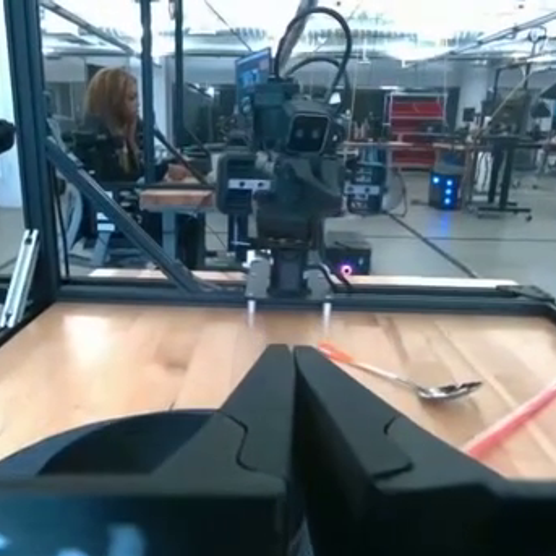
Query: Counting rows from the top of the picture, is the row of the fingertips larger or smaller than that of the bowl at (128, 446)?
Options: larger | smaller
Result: smaller
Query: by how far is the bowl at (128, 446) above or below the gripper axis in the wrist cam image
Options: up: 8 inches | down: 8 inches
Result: down: 8 inches
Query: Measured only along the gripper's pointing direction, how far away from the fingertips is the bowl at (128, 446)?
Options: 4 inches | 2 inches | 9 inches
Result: 9 inches
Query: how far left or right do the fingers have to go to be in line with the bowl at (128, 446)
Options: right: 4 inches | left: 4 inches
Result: left: 4 inches
